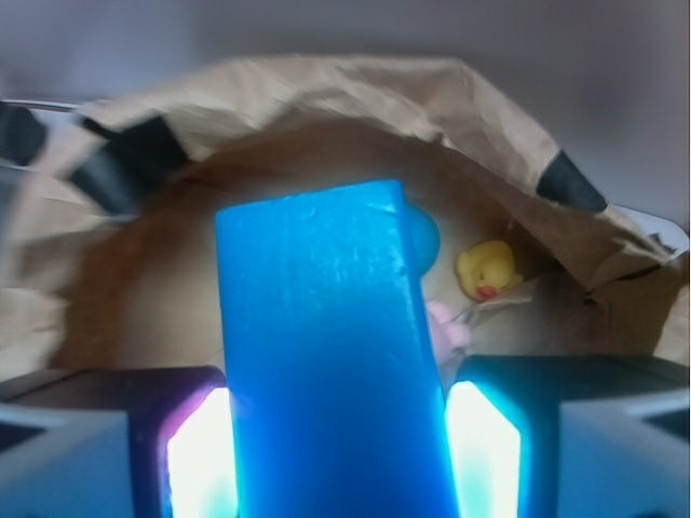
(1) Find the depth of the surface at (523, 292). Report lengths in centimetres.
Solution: approximately 20.9 cm
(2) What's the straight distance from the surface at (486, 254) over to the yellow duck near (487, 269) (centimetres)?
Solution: approximately 0.9 cm
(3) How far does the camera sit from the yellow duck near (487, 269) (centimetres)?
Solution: approximately 20.6 cm
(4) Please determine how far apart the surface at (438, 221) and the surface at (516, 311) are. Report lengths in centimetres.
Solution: approximately 7.1 cm
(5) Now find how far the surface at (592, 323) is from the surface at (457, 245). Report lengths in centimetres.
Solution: approximately 8.7 cm
